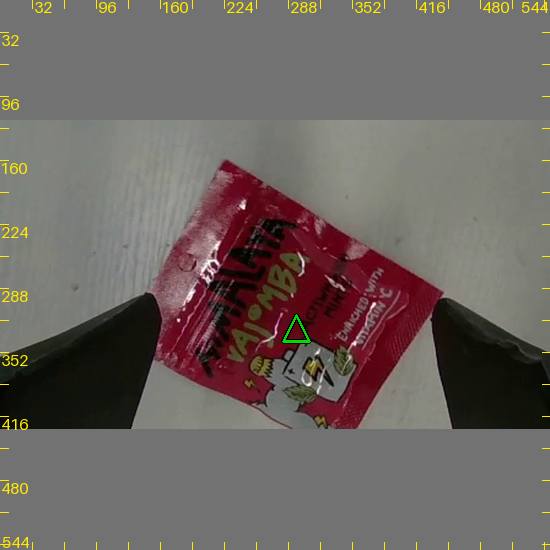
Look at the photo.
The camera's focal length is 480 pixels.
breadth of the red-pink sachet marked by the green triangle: 10.6 cm
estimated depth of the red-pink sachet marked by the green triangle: 20.3 cm
